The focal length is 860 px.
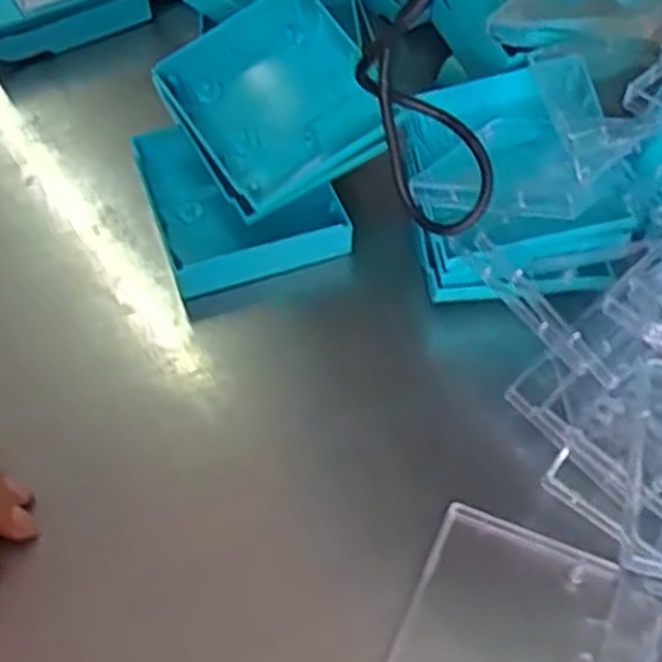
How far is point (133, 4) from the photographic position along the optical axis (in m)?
0.606

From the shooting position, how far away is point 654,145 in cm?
41.0

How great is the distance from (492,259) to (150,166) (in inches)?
8.69

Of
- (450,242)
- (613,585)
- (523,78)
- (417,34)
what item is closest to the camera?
(613,585)

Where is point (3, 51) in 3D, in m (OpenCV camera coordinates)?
(-0.216, -0.184, 0.585)

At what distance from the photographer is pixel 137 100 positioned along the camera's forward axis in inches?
23.74

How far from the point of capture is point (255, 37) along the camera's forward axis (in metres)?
0.513

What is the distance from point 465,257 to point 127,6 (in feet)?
1.061

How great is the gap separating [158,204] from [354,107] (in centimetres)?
13.3

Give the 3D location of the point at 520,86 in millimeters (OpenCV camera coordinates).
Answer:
(108, -138, 489)

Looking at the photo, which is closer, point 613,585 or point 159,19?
point 613,585

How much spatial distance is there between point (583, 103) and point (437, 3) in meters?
0.138

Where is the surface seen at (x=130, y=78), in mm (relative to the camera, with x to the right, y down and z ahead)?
(-138, -175, 608)

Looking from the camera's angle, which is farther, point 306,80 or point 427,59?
point 427,59

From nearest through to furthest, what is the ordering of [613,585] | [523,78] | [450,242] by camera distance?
[613,585], [450,242], [523,78]

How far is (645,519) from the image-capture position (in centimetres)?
38.8

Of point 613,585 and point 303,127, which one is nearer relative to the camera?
point 613,585

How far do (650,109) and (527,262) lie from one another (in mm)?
95

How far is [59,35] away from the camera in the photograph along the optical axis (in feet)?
1.955

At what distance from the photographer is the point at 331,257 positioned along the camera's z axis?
1.632 feet

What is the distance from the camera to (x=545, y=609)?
1.267 feet

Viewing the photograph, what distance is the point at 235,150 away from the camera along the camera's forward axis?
49.2 cm

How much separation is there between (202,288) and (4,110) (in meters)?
0.217
